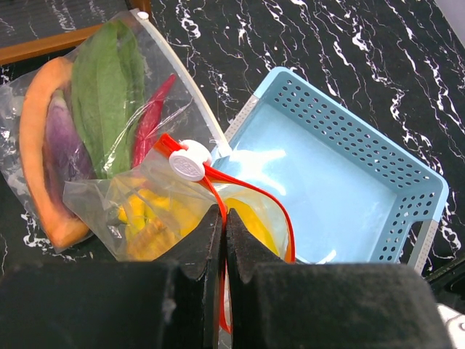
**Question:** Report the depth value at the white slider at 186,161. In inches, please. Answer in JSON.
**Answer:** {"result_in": 5}

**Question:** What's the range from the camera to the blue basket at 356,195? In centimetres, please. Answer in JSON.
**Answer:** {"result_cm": 45}

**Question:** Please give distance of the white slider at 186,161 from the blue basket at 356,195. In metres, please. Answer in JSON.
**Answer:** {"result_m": 0.40}

